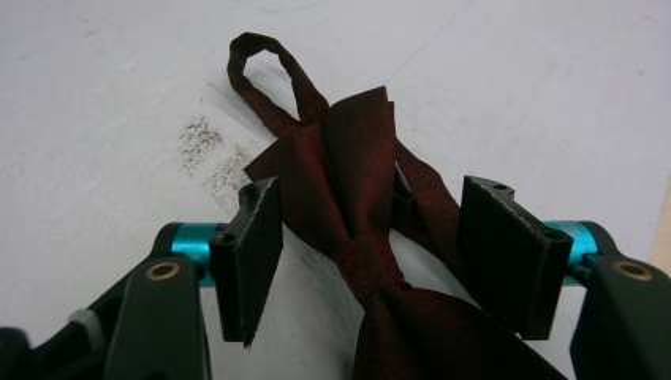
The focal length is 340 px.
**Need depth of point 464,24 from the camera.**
20.3 centimetres

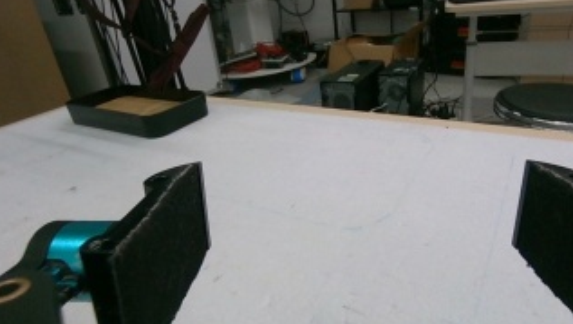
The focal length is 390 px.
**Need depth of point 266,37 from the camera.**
336.1 centimetres

